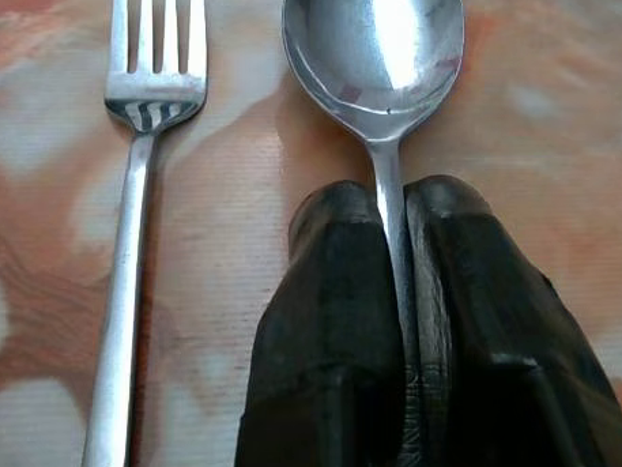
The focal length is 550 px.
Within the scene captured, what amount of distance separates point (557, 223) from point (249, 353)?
0.07 meters

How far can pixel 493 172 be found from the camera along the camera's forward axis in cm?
12.6

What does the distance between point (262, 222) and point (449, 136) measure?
5.0 centimetres

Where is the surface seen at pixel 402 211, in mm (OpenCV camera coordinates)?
(19, -4, 112)

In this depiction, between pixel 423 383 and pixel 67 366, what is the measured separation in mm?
60

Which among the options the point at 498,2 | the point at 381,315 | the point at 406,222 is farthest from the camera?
the point at 498,2

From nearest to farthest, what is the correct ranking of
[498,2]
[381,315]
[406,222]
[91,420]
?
[381,315] → [91,420] → [406,222] → [498,2]

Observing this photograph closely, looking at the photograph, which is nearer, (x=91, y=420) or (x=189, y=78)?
(x=91, y=420)

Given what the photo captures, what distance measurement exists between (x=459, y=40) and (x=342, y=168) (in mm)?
41

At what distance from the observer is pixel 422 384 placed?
84 mm

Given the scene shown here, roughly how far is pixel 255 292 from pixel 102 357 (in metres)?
0.03

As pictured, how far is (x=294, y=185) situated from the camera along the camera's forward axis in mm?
118

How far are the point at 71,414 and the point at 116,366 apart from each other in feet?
0.03

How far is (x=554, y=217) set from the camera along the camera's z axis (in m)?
0.12

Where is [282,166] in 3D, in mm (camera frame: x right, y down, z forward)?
(-6, -15, 121)

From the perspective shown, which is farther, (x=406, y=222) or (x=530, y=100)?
(x=530, y=100)

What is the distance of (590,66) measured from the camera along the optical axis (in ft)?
0.50

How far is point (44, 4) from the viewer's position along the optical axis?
0.477ft

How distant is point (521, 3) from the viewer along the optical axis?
16.7 cm

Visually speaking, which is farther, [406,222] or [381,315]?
[406,222]

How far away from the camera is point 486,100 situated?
0.14 meters

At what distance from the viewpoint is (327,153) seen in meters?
0.12

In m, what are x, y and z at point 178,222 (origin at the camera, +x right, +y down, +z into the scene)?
(-0.027, -0.002, 0.112)
